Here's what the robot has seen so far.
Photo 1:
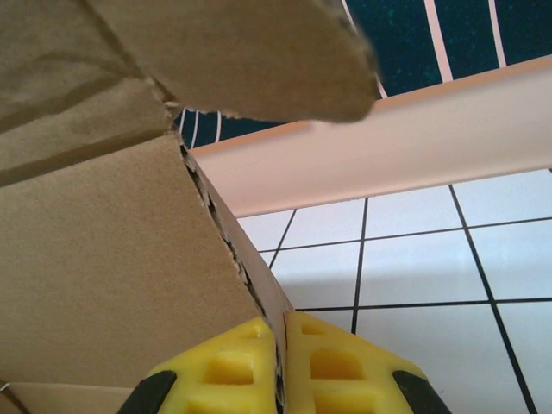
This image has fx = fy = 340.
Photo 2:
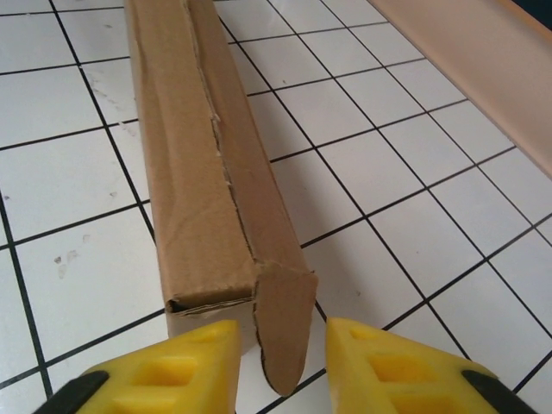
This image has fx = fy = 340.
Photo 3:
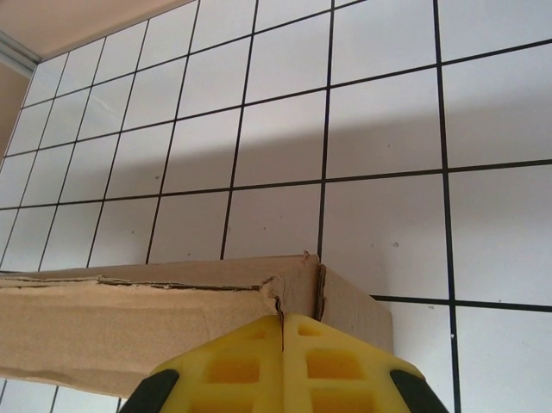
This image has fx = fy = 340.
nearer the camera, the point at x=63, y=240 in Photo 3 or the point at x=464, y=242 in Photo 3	The point at x=464, y=242 in Photo 3.
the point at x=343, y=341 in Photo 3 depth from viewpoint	7.4 centimetres.
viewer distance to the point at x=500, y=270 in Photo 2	36.2 centimetres.
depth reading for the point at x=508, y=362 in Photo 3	21.2 centimetres.
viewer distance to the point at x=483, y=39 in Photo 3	28.2 centimetres.
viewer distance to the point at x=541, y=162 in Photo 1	38.9 centimetres.
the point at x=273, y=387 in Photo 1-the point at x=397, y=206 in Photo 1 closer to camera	The point at x=273, y=387 in Photo 1.
